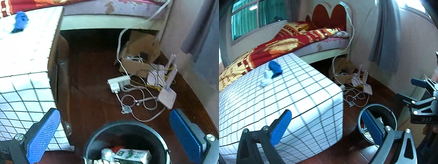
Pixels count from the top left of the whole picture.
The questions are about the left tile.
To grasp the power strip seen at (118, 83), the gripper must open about 8.6 centimeters.
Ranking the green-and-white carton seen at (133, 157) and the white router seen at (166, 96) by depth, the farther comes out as the white router.
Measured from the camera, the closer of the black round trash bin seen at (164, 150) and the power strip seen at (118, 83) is the black round trash bin.
